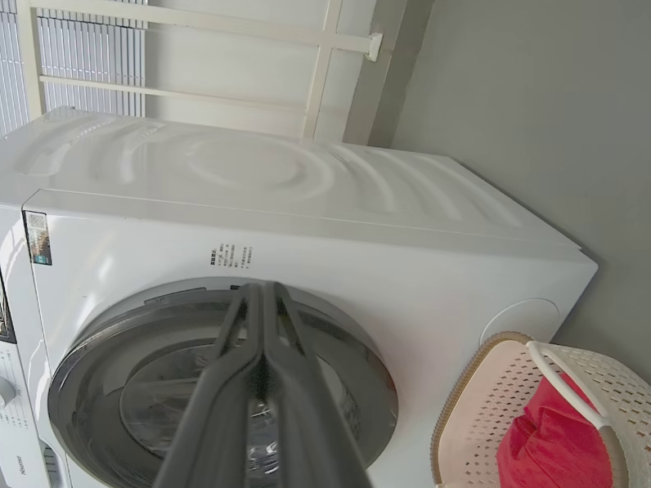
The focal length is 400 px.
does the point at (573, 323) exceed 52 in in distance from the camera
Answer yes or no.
No

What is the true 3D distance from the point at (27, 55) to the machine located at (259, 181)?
35.9 in

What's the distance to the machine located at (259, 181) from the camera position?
21.0 in

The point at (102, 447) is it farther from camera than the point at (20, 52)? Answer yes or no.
No

